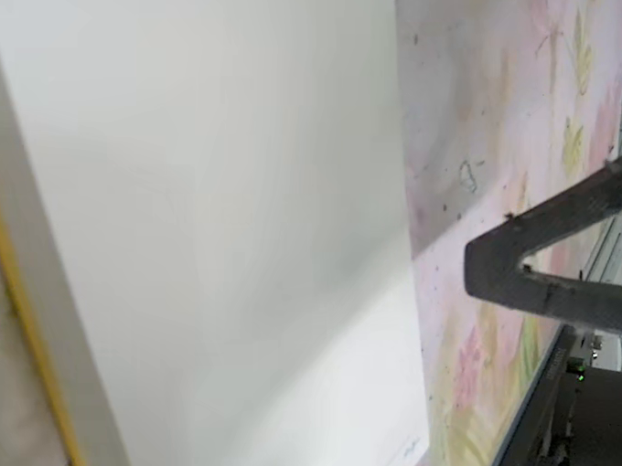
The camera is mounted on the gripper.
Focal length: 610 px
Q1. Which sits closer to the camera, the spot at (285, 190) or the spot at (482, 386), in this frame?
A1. The spot at (285, 190).

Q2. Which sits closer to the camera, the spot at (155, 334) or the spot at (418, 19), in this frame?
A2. The spot at (155, 334).

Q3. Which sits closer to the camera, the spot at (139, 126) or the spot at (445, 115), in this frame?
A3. The spot at (139, 126).

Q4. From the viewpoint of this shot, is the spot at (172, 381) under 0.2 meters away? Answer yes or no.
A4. Yes.

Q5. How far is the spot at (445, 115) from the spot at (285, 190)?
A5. 0.104 meters.

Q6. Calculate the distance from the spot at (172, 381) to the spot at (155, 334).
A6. 0.008 meters.

